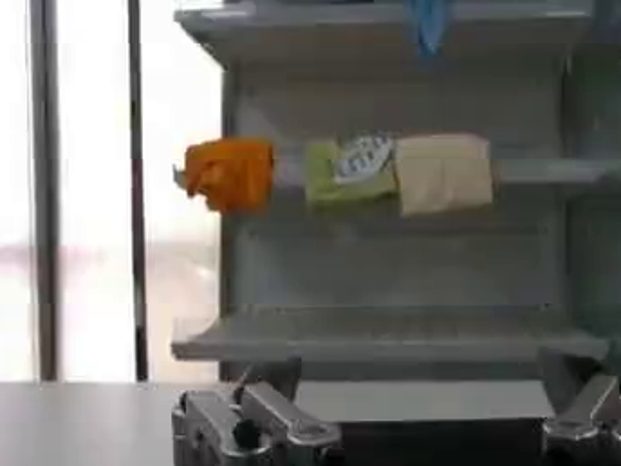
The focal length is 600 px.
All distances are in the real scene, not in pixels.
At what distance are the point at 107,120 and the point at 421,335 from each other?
4.232 ft

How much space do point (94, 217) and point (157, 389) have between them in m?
1.427

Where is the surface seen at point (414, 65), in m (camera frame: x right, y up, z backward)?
(0.271, 0.432, -1.531)

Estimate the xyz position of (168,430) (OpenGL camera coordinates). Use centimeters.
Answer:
(-12.7, -18.1, -57.2)

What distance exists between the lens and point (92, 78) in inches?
80.06

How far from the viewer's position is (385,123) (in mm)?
1611

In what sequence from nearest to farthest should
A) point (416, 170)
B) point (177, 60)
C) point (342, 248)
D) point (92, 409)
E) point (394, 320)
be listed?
point (92, 409)
point (416, 170)
point (394, 320)
point (342, 248)
point (177, 60)

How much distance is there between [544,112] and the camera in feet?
4.958

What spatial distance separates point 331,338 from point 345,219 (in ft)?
1.401

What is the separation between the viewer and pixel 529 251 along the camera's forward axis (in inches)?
59.12

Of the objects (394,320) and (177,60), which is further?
(177,60)

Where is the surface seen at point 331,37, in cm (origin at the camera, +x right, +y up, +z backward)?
(5.1, 43.9, -135.7)

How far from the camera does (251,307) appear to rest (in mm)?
1665

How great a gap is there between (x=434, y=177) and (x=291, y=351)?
456 millimetres

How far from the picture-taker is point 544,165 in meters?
1.161

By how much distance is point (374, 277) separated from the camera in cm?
159.3

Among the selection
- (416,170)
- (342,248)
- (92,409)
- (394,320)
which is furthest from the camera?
(342,248)

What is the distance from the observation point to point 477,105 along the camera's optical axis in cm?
155.2

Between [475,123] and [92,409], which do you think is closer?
[92,409]

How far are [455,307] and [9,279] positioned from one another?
1.479 m

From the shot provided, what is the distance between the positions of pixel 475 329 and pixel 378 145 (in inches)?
17.78

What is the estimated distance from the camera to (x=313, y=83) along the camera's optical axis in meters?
1.650
